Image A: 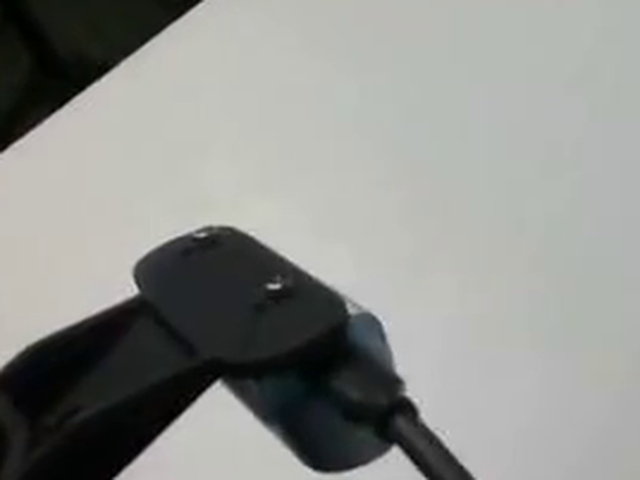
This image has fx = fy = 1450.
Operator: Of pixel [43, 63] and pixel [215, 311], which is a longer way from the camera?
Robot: pixel [43, 63]
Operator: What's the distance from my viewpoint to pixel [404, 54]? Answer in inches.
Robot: around 26.1in
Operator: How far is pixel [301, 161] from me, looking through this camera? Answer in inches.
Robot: around 25.2in
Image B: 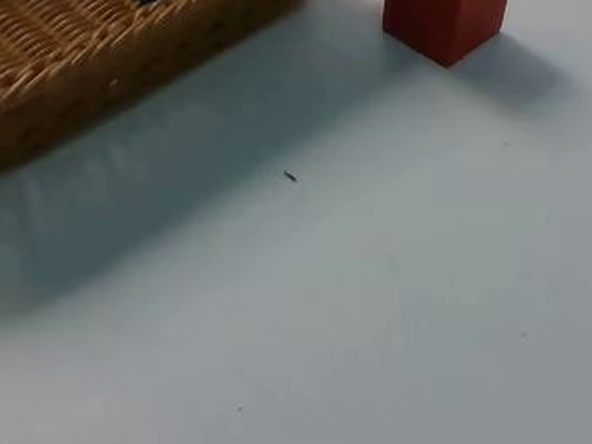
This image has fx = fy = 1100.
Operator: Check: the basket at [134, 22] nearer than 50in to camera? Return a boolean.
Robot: true
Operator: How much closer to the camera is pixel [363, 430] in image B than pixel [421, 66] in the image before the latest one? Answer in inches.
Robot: 8.1in
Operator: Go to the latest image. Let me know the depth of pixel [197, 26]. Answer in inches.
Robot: around 22.9in
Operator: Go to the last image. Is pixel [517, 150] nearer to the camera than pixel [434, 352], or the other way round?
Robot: pixel [434, 352]
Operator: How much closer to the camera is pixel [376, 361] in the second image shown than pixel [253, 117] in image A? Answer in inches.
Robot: 7.3in
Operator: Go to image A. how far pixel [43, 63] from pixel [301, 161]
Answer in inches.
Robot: around 29.0in
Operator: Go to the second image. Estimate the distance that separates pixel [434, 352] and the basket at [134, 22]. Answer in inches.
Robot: around 8.3in
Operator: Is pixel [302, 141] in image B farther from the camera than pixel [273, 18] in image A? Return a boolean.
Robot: false
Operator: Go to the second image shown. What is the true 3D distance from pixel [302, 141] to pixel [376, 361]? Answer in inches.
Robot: around 5.6in
